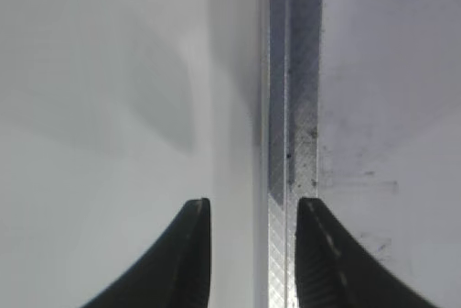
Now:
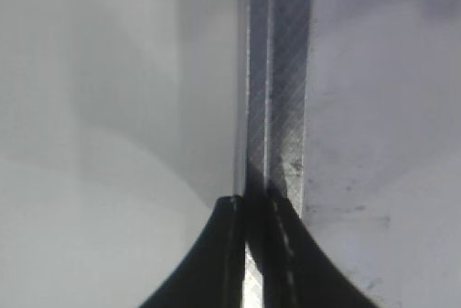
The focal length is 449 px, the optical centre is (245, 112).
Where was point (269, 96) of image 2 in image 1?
[287, 71]
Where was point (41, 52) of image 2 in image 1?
[93, 40]
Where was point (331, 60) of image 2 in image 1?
[340, 42]
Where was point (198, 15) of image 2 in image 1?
[225, 6]
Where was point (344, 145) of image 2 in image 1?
[354, 118]
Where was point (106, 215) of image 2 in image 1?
[146, 185]
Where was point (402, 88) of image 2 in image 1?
[405, 67]
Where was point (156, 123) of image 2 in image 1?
[189, 101]
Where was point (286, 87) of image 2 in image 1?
[302, 67]
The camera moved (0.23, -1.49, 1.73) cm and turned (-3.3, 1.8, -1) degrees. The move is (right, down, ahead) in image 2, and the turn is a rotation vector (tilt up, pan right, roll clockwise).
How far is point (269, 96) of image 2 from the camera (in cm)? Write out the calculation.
In image 1: (287, 71)
Lens distortion: small
Without the rotation = (287, 71) rotated by (3.3, -1.8, 1) degrees = (274, 46)
Disparity in y = 46 - 96 = -50 px
Pixels from centre = 46 - 112 = -66 px
Depth = (focal length * move down - pixels from centre * move ahead) / disparity = (449 * (-1.49) - (-66) * 1.73) / (-50) = (-669.01 - (-114.18)) / (-50) = -554.83 / (-50) = 11.1 cm
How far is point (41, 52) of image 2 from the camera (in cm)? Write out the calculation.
In image 1: (93, 40)
Lens distortion: small
Without the rotation = (93, 40) rotated by (3.3, -1.8, 1) degrees = (77, 9)
Disparity in y = 9 - 52 = -43 px
Pixels from centre = 9 - 112 = -103 px
Depth = (focal length * move down - pixels from centre * move ahead) / disparity = (449 * (-1.49) - (-103) * 1.73) / (-43) = (-669.01 - (-178.19)) / (-43) = -490.82 / (-43) = 11.4 cm
